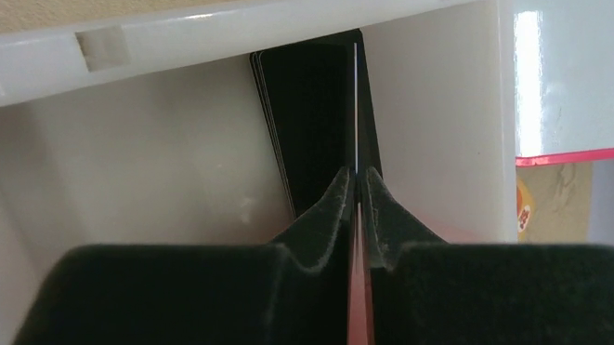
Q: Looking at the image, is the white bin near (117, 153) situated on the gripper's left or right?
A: left
